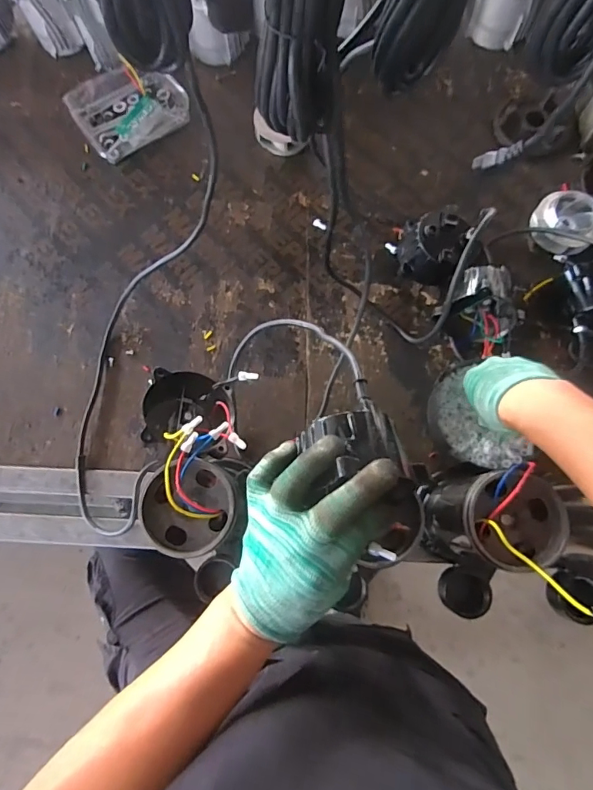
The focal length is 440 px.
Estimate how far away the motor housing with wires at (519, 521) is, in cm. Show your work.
Edge pixels: (426, 522), (569, 522)
Actual size ≈ 16.0 cm
Apparent size = 569 − 426 = 143 px
Depth = focal length × actual size / apparent size = 440 × 16.0 / 143 = 49.2 cm
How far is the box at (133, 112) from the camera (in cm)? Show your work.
Edge pixels: (82, 133), (176, 80)
Actual size ≈ 18.5 cm
Apparent size = √((176 − 82)² + (133 − 80)²) = 108 px
Depth = focal length × actual size / apparent size = 440 × 18.5 / 108 = 75.4 cm
